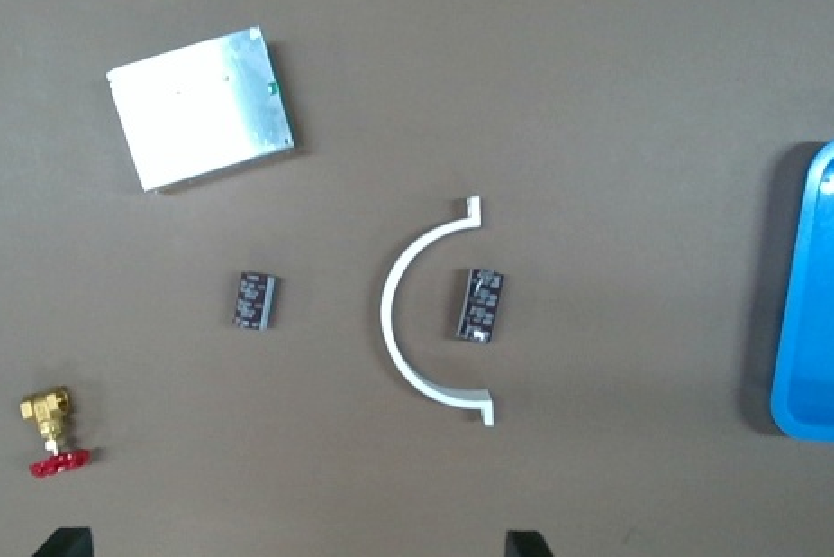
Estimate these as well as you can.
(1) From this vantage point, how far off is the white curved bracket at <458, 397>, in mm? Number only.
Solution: 614
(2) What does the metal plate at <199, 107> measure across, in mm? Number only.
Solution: 131
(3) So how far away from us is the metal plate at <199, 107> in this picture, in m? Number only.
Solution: 0.565
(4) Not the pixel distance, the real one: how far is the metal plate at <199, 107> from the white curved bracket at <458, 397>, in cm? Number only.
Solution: 32.9
